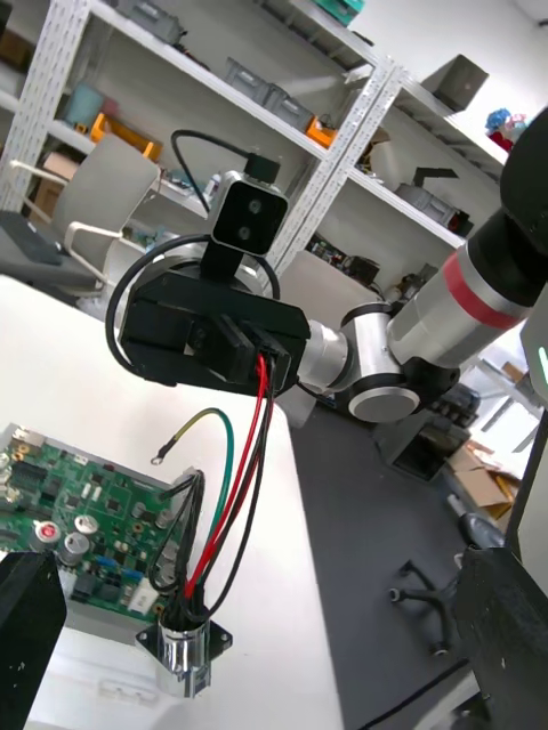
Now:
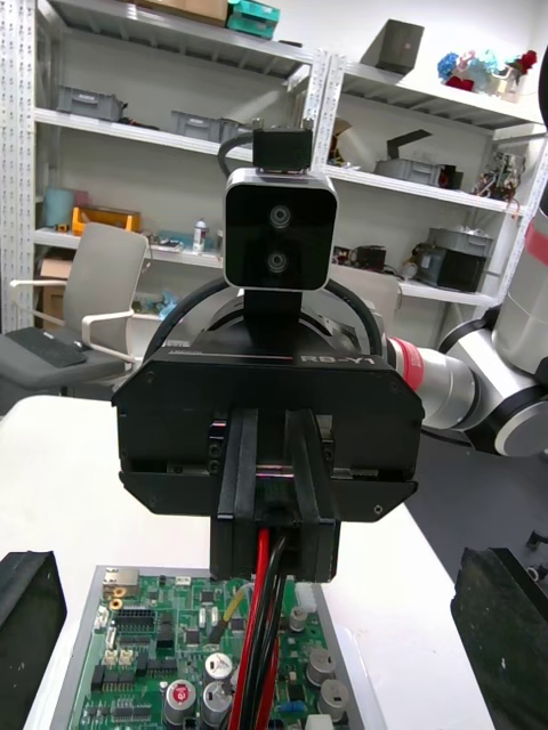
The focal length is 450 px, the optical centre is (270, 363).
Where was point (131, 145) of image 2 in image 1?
[178, 74]
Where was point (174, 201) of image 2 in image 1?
[199, 145]
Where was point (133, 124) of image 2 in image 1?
[185, 54]
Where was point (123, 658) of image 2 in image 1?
[10, 495]
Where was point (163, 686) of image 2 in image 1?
[35, 523]
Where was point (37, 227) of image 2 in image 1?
[55, 117]
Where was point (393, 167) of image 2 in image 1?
[413, 193]
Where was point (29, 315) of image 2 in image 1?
[18, 200]
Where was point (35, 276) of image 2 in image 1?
[38, 165]
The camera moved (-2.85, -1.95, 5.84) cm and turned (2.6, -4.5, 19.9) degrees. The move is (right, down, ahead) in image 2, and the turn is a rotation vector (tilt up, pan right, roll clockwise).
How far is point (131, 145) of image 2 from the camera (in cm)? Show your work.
Match in image 1: (178, 74)
Lens distortion: small
Corrected for the turn = (178, 74) rotated by (-2.6, 4.5, -19.9) degrees = (131, 147)
Parallax in y = 147 - 145 = 2 px, too small to triangulate
Depth by eye ≈ 241.9 cm
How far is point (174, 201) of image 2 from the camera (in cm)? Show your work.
Match in image 1: (199, 145)
Lens distortion: small
Corrected for the turn = (199, 145) rotated by (-2.6, 4.5, -19.9) degrees = (171, 202)
Parallax in x = 171 - 174 = -3 px, too small to triangulate
Depth by eye ≈ 254.7 cm
